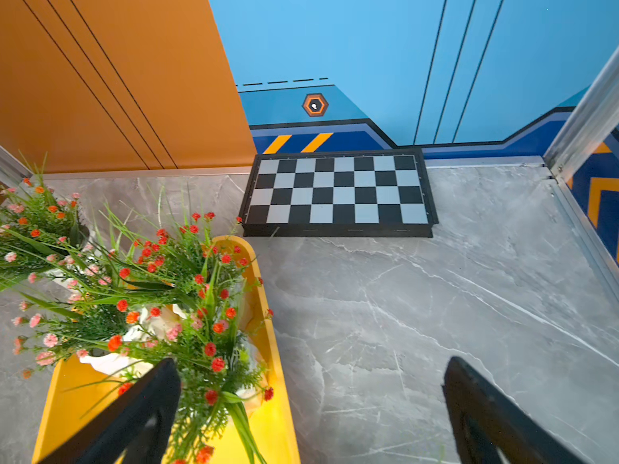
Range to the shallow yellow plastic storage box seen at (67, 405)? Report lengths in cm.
Estimated at 30.1 cm.
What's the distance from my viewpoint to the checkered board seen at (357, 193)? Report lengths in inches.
Roughly 17.7 in.
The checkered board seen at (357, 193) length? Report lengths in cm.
31.3 cm or so.
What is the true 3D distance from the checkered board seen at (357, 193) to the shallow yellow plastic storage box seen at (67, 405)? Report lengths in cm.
Somewhere around 44.7 cm.
